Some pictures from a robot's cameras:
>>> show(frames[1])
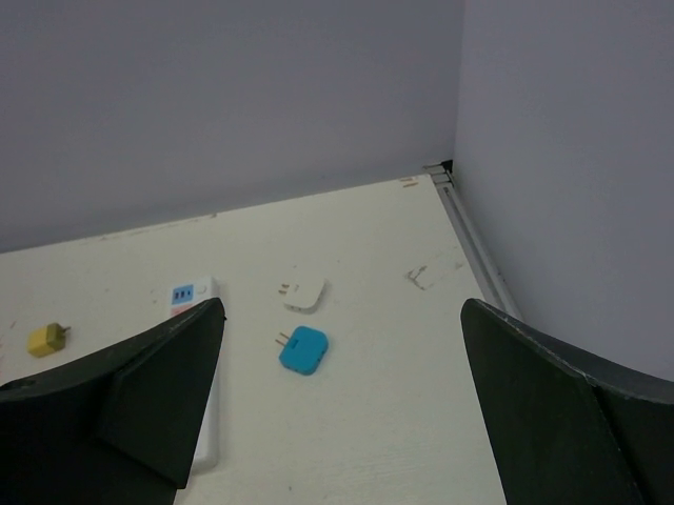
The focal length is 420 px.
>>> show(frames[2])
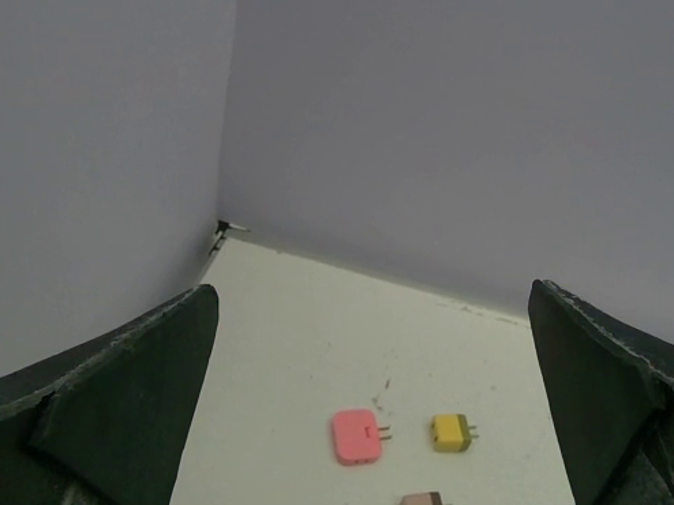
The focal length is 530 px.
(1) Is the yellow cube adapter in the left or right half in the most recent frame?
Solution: right
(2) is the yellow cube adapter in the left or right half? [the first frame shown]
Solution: left
